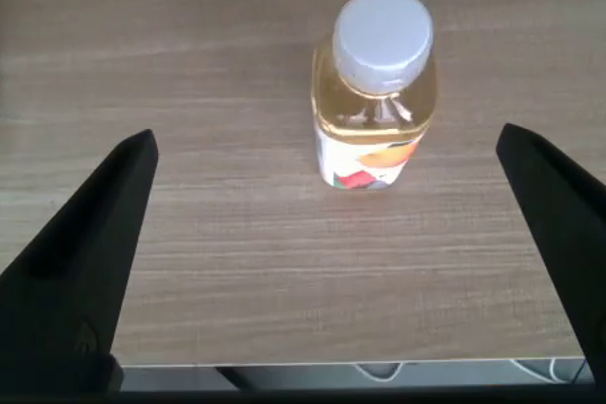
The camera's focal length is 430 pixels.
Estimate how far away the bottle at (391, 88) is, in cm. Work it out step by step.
Actual size ≈ 6.2 cm
Edges: (311, 88), (436, 88)
Size in pixels = 436 - 311 = 125 px
Distance from the camera = focal length × actual size / size in pixels = 430 × 6.2 / 125 = 21.3 cm
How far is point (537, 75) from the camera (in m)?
0.361
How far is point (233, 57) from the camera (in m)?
0.381
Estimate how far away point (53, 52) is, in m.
0.395
